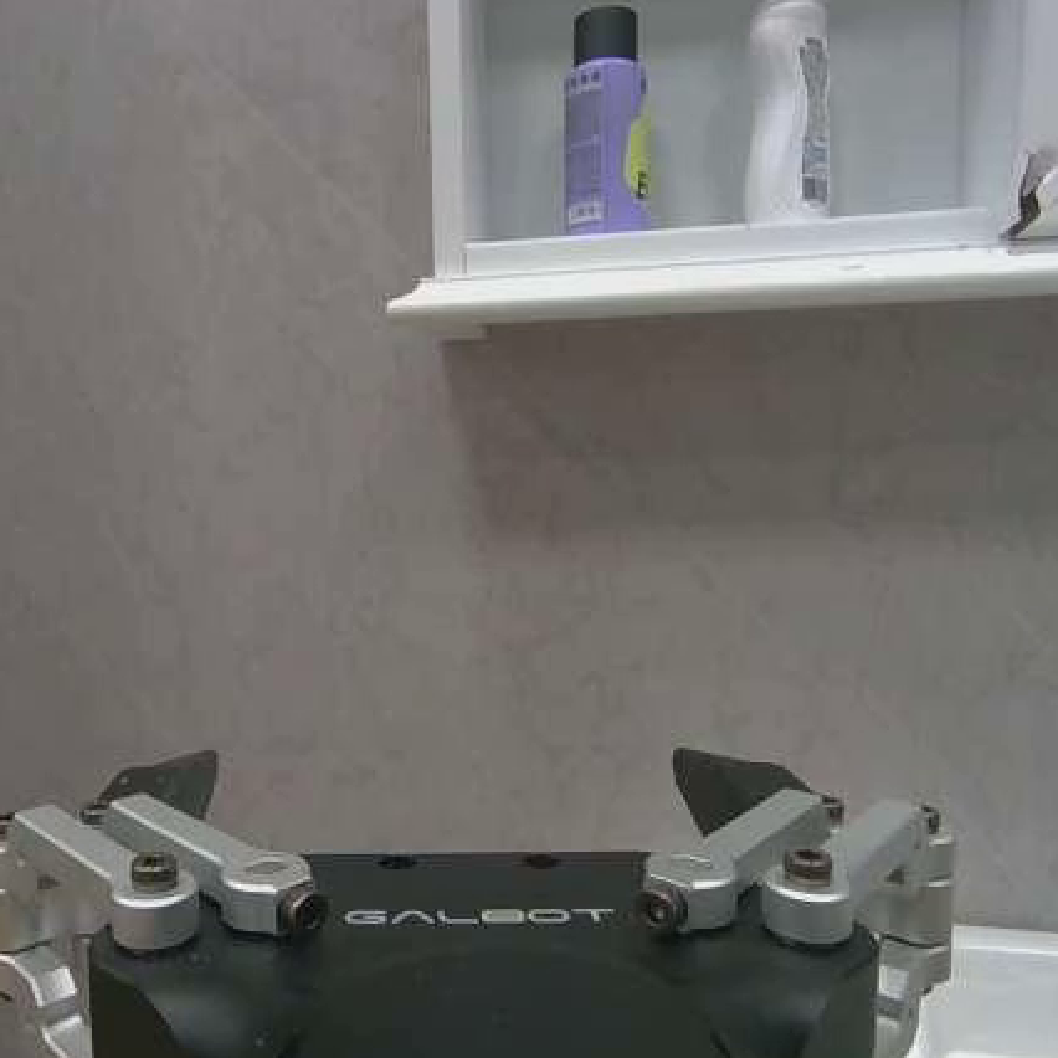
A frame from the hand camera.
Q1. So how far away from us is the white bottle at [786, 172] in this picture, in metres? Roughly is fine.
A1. around 0.43 metres

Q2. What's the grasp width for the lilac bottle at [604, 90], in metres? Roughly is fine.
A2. around 0.04 metres

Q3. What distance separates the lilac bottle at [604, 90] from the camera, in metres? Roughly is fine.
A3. around 0.44 metres

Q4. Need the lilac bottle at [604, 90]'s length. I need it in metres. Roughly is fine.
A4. around 0.10 metres

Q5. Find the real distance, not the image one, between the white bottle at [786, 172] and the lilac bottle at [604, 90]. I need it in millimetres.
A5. around 89 millimetres

